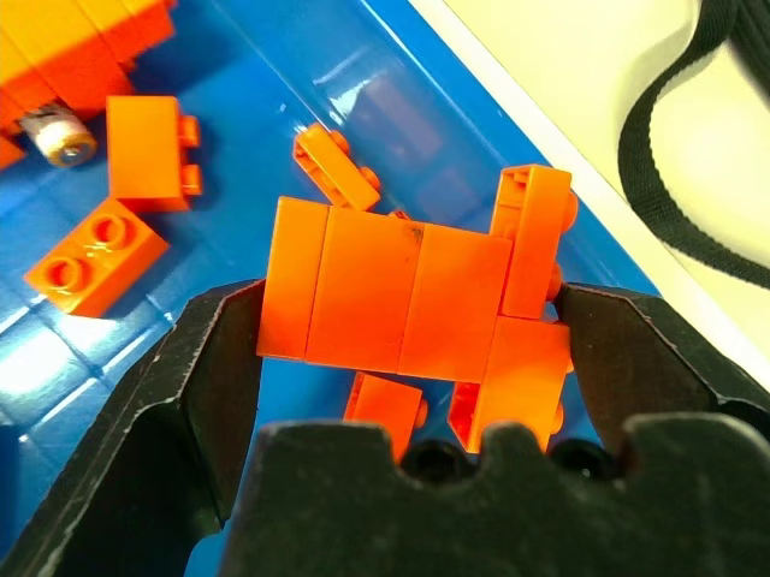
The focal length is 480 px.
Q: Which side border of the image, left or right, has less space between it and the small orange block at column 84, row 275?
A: left
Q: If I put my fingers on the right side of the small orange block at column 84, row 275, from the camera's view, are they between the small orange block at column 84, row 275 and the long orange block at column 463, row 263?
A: yes
